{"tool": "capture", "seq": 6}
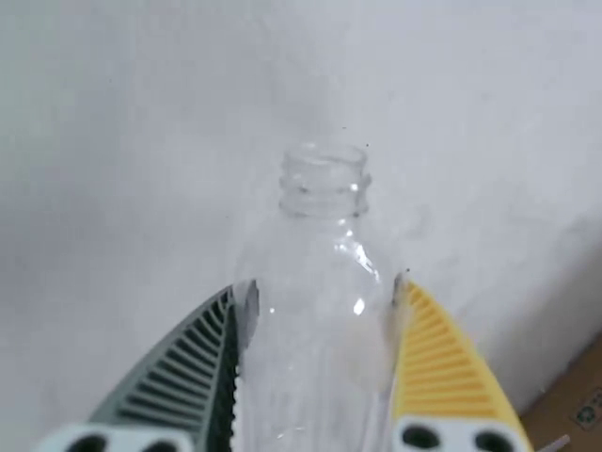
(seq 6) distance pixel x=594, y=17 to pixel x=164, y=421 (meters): 0.225
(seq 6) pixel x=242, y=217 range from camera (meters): 0.177
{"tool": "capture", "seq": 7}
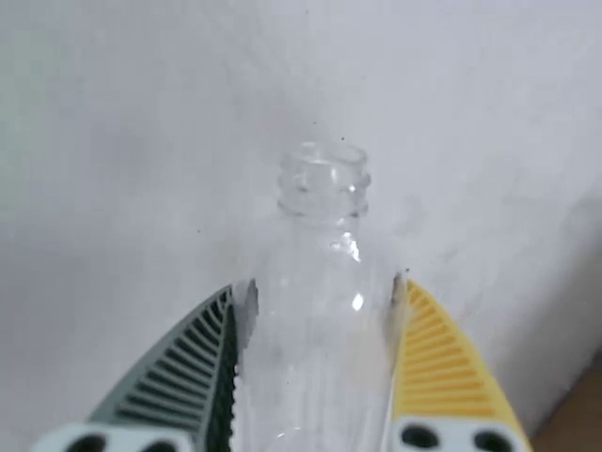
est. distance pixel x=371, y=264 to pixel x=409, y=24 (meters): 0.093
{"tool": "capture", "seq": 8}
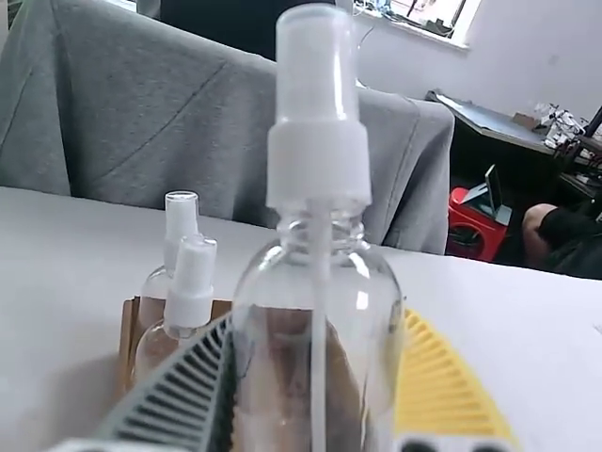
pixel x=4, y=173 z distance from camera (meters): 0.503
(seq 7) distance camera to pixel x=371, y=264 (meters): 0.157
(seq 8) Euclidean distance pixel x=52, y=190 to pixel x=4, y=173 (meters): 0.056
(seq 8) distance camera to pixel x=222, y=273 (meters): 0.460
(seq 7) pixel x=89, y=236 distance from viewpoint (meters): 0.159
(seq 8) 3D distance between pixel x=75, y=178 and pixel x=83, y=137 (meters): 0.058
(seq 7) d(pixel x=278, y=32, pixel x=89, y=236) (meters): 0.104
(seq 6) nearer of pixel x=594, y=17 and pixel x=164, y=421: pixel x=164, y=421
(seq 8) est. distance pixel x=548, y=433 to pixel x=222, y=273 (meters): 0.339
